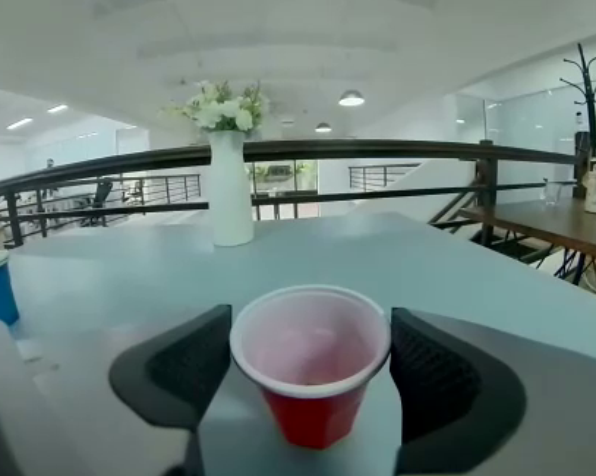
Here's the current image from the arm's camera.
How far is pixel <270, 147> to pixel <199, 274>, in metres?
0.62 m
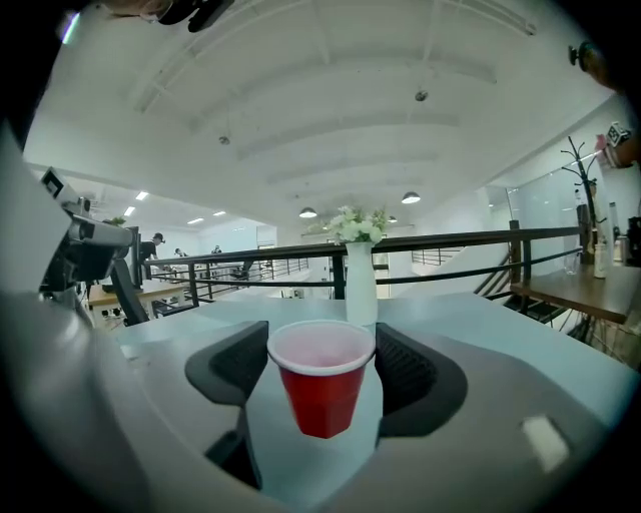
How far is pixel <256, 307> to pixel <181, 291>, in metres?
0.96 m
